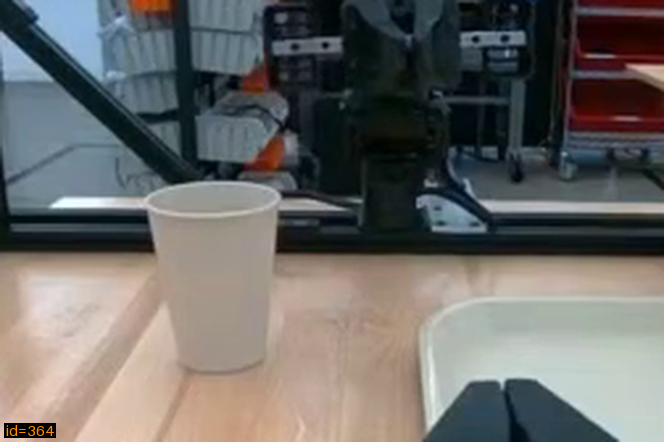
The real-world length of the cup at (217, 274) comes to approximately 5 inches.
